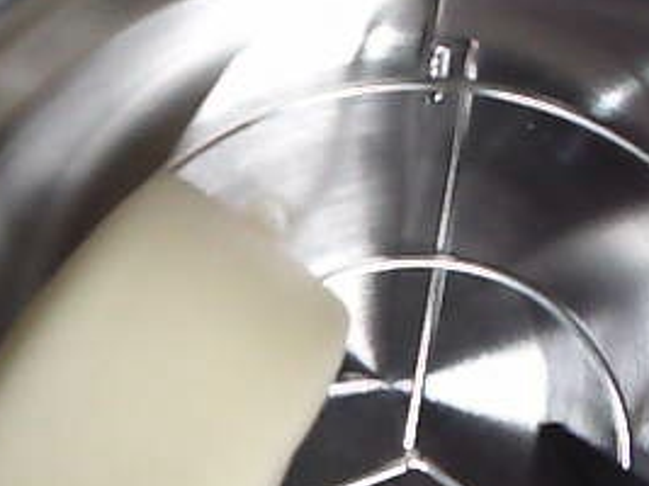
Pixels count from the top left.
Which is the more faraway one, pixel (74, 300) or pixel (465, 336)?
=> Pixel (465, 336).
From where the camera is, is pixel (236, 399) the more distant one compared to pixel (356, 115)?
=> No.
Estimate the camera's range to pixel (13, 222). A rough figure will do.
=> 5 in.
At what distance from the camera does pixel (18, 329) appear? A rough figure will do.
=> 5 in.
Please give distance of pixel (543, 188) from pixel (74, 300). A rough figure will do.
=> 3 in.
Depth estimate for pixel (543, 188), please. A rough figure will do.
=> 6 in.
